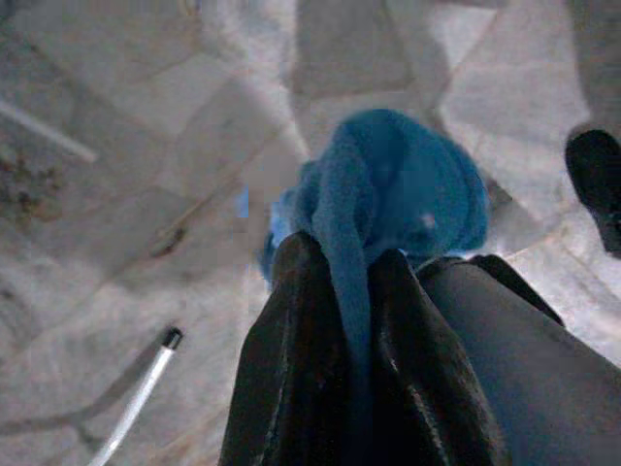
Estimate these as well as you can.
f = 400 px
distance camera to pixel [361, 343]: 6.3 centimeters
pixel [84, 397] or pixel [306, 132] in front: Pixel [306, 132]
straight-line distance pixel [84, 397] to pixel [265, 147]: 58.2 centimeters
